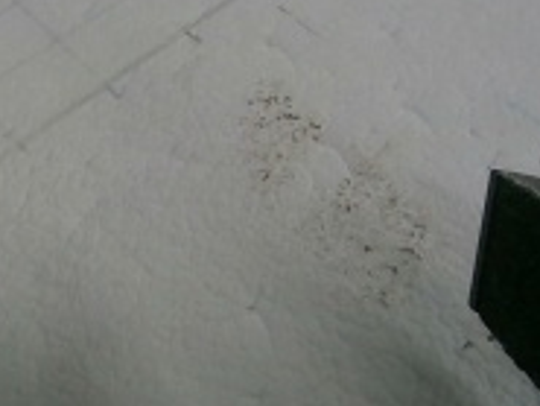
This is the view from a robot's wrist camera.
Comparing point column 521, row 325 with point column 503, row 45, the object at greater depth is point column 503, row 45.
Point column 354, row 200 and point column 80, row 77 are 7 centimetres apart.
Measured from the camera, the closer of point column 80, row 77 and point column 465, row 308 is point column 465, row 308.
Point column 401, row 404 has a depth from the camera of 11 centimetres.
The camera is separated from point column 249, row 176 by 13 centimetres.
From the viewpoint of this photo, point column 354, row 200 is 13 centimetres away.
